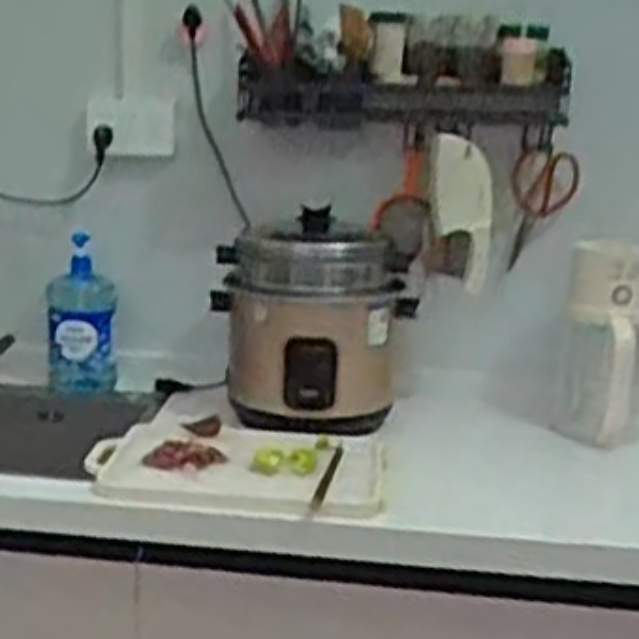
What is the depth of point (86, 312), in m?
1.893
